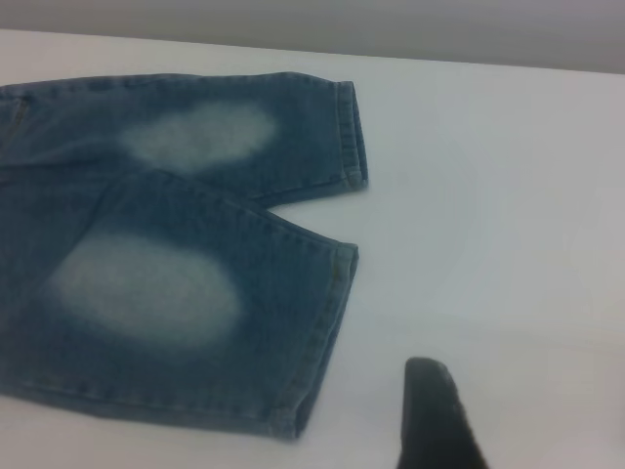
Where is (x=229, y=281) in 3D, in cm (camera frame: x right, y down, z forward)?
(-6.7, 3.6, 50.8)

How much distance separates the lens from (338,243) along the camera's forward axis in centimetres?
52.9

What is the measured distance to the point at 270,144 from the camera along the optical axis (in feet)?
2.045

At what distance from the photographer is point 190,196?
55.7 cm

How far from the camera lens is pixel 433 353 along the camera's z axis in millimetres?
468

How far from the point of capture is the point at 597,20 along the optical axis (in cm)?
69.8

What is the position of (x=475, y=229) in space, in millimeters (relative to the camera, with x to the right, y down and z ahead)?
(154, -10, 546)

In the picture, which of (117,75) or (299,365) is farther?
(117,75)

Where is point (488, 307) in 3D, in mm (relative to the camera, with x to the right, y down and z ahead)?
(150, 56, 493)

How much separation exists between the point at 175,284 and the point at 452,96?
376 mm

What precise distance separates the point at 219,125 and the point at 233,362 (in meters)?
0.287

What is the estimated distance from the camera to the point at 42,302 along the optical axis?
19.53 inches

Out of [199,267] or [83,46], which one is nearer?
[199,267]

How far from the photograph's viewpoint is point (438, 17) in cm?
73.9

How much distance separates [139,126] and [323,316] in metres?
0.315

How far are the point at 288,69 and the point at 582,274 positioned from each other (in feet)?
1.323

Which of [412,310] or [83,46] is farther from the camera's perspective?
[83,46]

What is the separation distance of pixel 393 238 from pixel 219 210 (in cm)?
16.2

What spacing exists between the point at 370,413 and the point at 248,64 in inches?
18.25

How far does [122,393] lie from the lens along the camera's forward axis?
1.480ft

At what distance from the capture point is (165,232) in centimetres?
53.3
